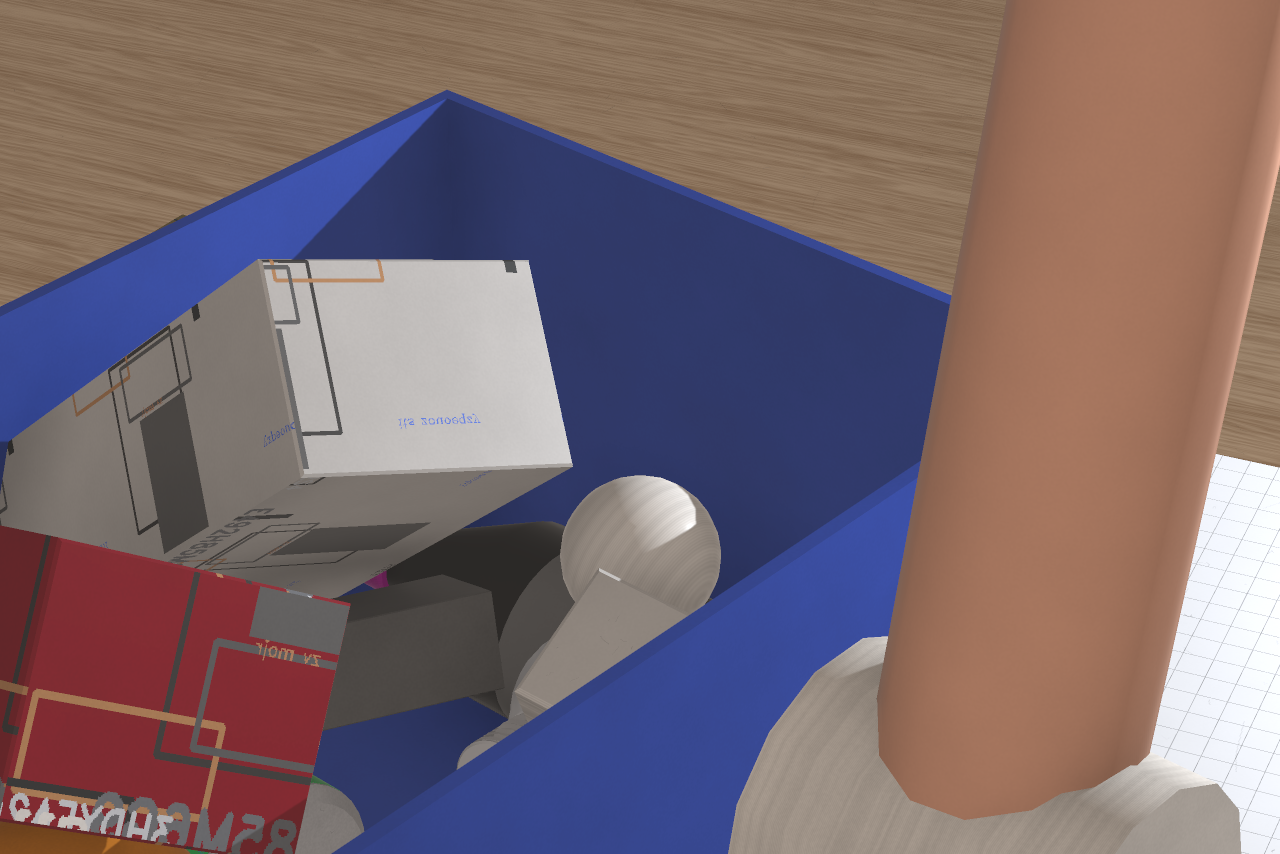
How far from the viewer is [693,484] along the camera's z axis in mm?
1112

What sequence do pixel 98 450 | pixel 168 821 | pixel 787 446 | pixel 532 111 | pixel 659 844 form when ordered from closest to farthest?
1. pixel 168 821
2. pixel 659 844
3. pixel 98 450
4. pixel 787 446
5. pixel 532 111

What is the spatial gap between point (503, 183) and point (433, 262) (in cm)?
18.4

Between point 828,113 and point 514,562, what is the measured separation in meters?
1.825

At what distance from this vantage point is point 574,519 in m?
0.978

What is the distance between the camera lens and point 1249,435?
95.76 inches

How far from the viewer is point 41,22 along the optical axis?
9.936ft

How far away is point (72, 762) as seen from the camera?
0.798m

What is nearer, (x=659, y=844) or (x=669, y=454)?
(x=659, y=844)

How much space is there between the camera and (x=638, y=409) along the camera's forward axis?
1116 millimetres

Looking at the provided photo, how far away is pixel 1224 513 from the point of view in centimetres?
121.2

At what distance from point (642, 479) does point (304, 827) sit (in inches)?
5.42

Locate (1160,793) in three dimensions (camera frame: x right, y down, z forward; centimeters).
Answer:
(11.6, 8.2, 76.4)

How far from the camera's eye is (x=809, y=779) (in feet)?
2.589

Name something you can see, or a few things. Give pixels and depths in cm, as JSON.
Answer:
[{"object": "ball", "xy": [643, 541], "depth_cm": 96.4}]

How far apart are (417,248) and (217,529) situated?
0.230m

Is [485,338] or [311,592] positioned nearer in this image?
[485,338]

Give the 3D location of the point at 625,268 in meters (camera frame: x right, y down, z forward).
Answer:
(-0.005, -0.051, 1.091)
